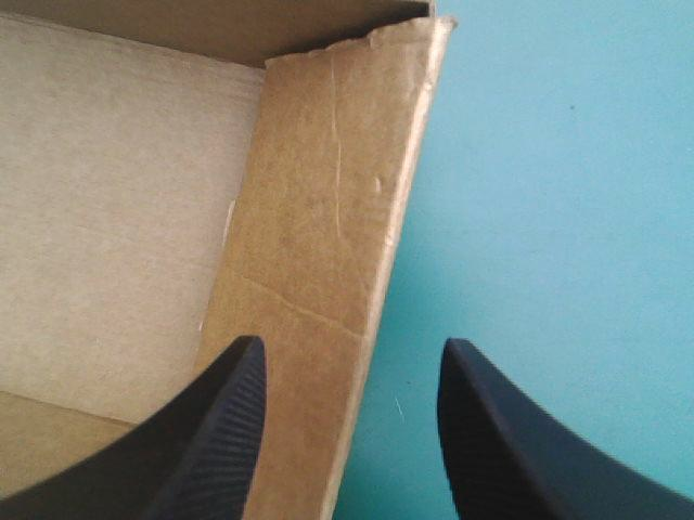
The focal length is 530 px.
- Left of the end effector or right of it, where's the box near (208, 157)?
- Left.
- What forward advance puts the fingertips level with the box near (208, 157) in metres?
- 0.144 m.
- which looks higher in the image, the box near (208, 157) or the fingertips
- The box near (208, 157).
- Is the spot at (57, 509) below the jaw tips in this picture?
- Yes.
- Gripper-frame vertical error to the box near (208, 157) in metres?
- Up: 0.018 m.
